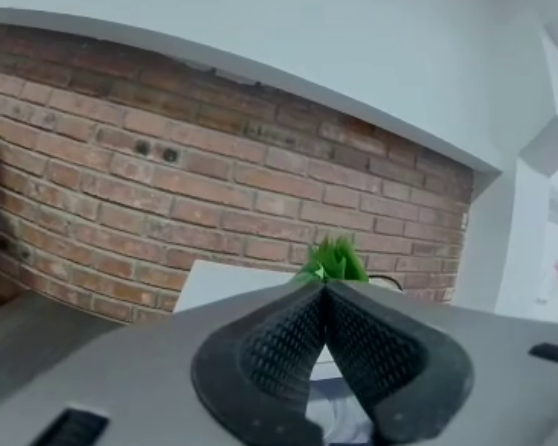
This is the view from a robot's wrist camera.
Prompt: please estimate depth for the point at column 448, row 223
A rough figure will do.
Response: 722 millimeters

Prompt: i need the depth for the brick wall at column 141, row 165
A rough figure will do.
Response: 507 millimeters

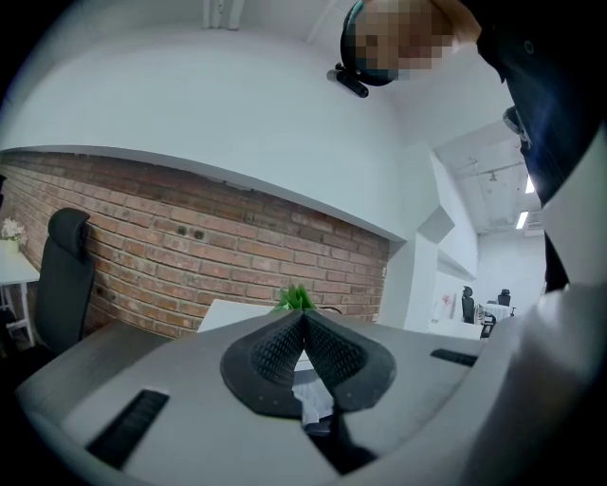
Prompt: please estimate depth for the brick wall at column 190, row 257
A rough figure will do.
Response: 452 millimeters

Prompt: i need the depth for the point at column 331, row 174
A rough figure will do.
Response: 572 millimeters

